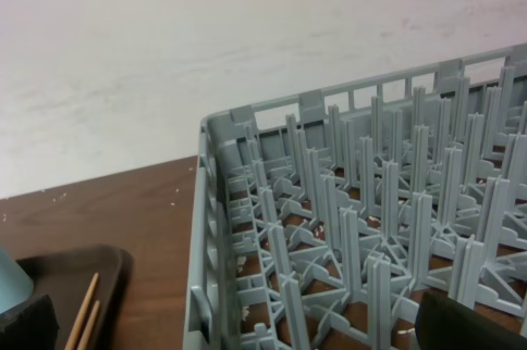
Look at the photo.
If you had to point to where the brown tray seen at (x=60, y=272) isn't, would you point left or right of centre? right
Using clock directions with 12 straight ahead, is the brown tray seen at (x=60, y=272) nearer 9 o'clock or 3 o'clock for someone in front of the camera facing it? 3 o'clock
